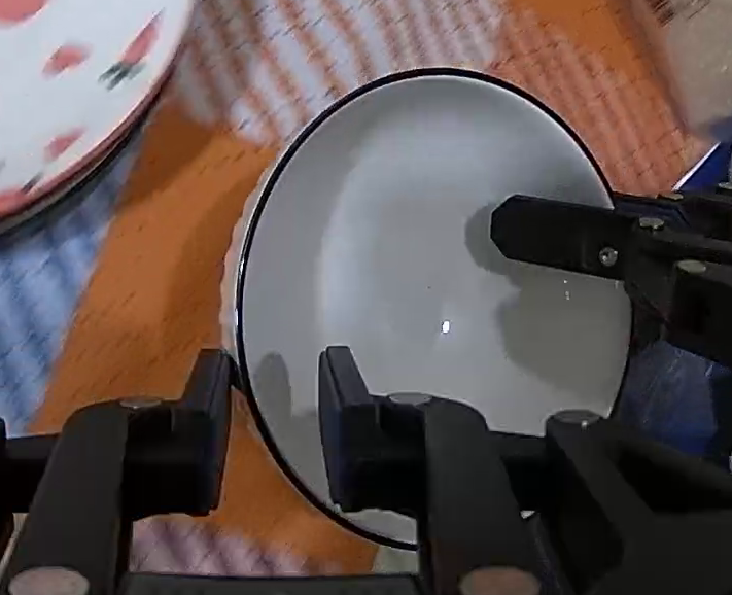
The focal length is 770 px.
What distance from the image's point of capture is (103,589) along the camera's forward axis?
6.2 cm

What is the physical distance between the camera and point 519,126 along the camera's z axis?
0.641ft

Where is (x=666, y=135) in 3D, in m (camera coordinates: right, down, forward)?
(0.153, -0.076, 0.361)

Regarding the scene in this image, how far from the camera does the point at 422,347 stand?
0.610ft

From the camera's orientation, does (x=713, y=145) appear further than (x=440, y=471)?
Yes

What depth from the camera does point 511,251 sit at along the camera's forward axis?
0.204 meters

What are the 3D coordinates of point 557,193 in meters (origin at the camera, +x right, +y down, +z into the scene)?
(0.054, -0.028, 0.211)

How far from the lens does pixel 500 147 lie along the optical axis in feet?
0.642

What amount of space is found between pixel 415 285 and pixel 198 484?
0.317 ft

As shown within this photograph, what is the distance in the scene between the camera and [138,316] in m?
0.236

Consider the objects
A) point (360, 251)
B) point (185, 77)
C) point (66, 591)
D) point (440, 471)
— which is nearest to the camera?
point (66, 591)

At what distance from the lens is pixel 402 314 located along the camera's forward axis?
0.185 meters

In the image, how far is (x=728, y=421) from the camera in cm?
32.4

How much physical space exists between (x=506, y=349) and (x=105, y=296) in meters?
0.123

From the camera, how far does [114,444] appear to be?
0.295 feet

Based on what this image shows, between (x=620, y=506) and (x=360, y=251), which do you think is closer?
(x=620, y=506)

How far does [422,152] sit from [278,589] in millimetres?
138

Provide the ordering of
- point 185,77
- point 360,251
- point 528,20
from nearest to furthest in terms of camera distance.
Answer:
1. point 360,251
2. point 185,77
3. point 528,20

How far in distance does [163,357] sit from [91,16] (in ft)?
0.359

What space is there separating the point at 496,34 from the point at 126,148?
173mm

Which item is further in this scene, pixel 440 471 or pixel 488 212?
pixel 488 212

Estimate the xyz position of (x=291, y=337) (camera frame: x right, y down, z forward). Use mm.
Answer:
(-16, 9, 166)

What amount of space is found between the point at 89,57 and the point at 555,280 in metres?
0.149
